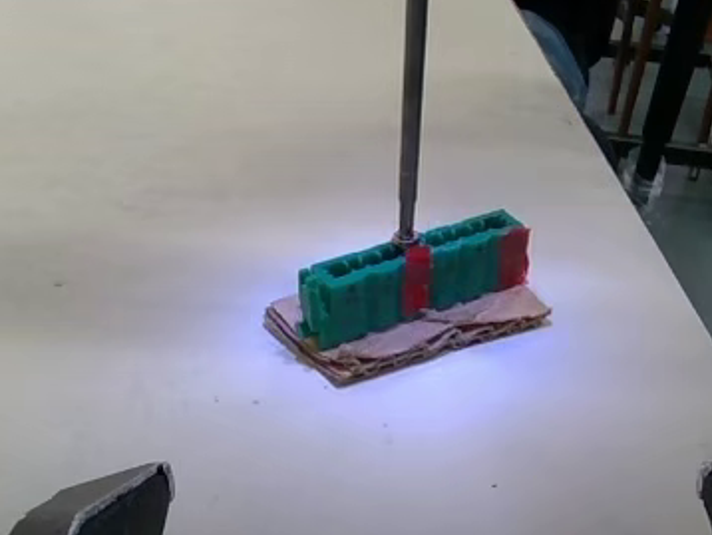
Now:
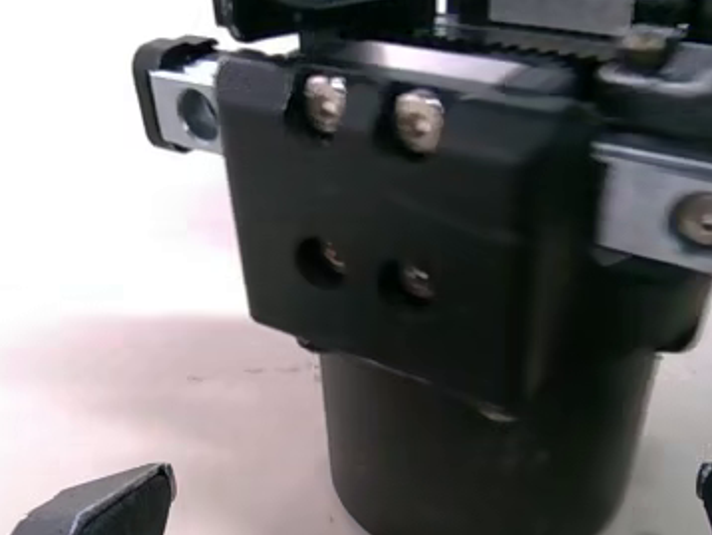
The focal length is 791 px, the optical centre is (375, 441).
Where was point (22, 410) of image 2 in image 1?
out of view
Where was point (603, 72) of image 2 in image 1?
out of view
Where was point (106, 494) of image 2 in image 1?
on the gripper
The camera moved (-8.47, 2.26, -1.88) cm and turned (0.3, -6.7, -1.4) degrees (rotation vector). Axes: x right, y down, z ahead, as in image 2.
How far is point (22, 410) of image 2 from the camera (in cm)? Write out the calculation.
Match in image 1: out of view, so can't triangulate
Depth by eye: about 13.5 cm
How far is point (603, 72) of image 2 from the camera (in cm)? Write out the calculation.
Match in image 1: out of view, so can't triangulate
Depth by eye: about 6.9 cm
